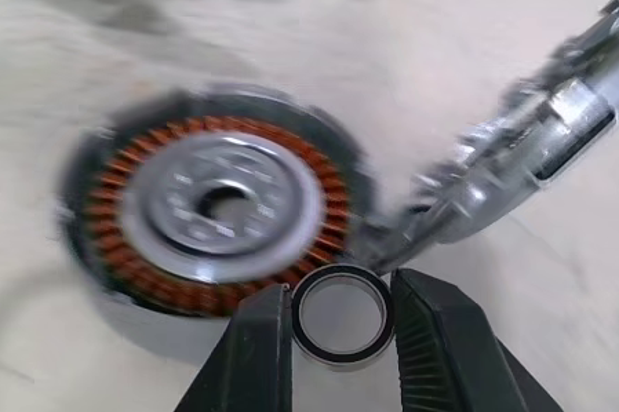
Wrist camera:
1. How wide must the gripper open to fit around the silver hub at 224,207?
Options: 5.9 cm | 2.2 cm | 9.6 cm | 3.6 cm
5.9 cm
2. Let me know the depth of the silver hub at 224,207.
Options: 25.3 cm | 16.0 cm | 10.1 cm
16.0 cm
